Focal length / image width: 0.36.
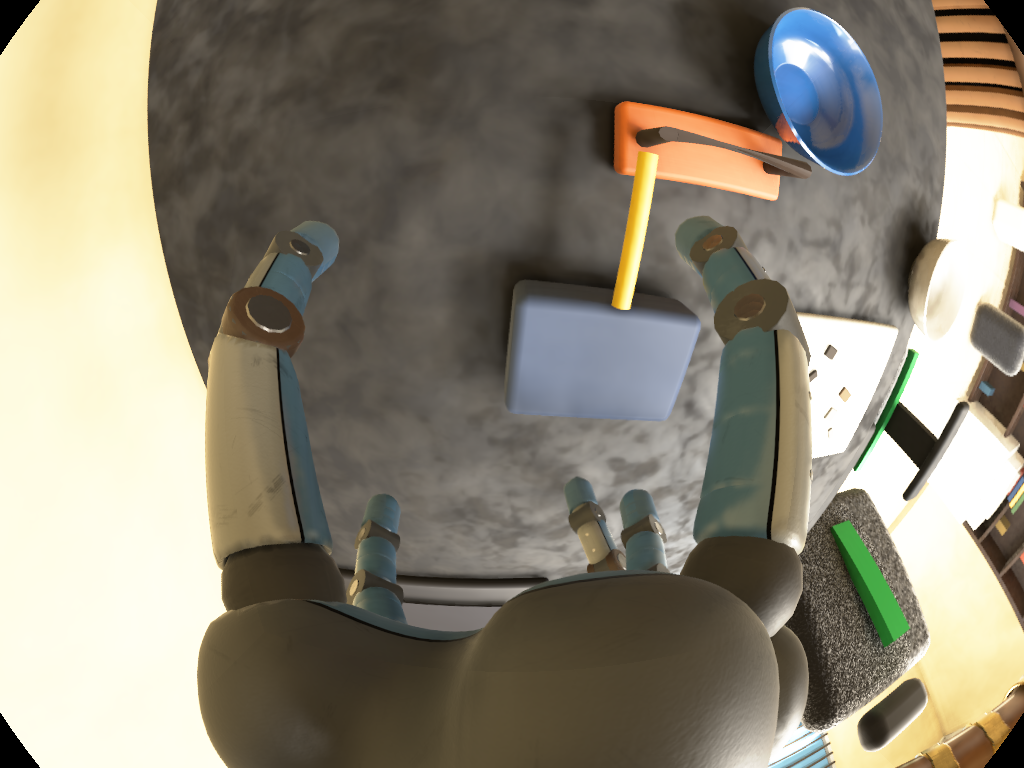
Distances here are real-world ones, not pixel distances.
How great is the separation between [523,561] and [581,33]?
1.781ft

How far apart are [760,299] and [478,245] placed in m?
0.200

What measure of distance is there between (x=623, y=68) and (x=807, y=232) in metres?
0.203

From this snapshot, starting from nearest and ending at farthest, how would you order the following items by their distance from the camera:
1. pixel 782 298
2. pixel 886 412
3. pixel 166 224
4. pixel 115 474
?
pixel 782 298 → pixel 166 224 → pixel 115 474 → pixel 886 412

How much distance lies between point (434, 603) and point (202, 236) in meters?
0.539

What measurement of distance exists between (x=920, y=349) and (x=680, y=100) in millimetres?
2341

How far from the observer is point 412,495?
369mm

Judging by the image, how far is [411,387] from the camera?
0.297 meters

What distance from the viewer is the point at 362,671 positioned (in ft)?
0.114

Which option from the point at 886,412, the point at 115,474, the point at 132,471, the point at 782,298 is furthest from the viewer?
the point at 886,412

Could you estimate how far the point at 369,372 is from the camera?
289 mm

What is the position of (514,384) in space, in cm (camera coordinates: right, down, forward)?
(0.2, 0.0, 24.6)

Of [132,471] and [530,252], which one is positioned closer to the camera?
[530,252]

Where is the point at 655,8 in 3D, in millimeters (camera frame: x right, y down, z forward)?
(98, -255, 140)

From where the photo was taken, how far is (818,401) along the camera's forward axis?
0.992ft

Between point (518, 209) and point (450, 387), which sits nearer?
point (518, 209)

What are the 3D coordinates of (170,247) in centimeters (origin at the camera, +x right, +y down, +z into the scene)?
(-31.0, -12.4, 21.3)

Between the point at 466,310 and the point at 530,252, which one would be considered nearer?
the point at 530,252

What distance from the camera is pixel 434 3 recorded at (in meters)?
0.142

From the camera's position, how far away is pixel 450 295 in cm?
25.7

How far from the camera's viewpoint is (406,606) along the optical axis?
474mm

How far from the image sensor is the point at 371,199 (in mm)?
216

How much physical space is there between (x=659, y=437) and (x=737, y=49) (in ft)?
1.144
